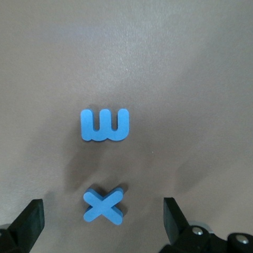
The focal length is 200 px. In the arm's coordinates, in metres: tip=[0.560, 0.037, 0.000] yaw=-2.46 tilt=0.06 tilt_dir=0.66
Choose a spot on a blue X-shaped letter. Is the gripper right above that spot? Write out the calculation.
Blue X-shaped letter: pixel (103, 204)
Going straight down, the gripper lands at: (104, 201)
Offset right in the image ≈ -0.001 m
Offset up in the image ≈ -0.001 m
Image right, in the arm's axes = (cos(yaw), sin(yaw)) = (cos(-2.46), sin(-2.46)) = (-0.777, -0.630)
Image up, in the arm's axes = (-sin(yaw), cos(yaw)) = (0.630, -0.777)
Move = offset right × image right + offset up × image up = -0.001 × (-0.777, -0.630) + (-0.001) × (0.630, -0.777) = (0.000, 0.001) m
Goal = tip + move = (0.560, 0.037) + (0.000, 0.001) = (0.560, 0.038) m
Distance to move = √(0.000² + 0.001²) = 0.001 m
Lined up (within 0.02 m)? 0.001 < 0.02, so yes
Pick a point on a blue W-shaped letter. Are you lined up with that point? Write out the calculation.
Blue W-shaped letter: pixel (104, 125)
Going straight down, the gripper lands at: (104, 201)
Offset right in the image ≈ 0.001 m
Offset up in the image ≈ 0.062 m
Image right, in the arm's axes = (cos(yaw), sin(yaw)) = (cos(-2.46), sin(-2.46)) = (-0.777, -0.630)
Image up, in the arm's axes = (-sin(yaw), cos(yaw)) = (0.630, -0.777)
Move = offset right × image right + offset up × image up = 0.001 × (-0.777, -0.630) + 0.062 × (0.630, -0.777) = (0.038, -0.049) m
Goal = tip + move = (0.560, 0.037) + (0.038, -0.049) = (0.598, -0.012) m
Distance to move = √(0.038² + (-0.049)²) = 0.062 m
Lined up (within 0.02 m)? 0.062 ≥ 0.02, so no
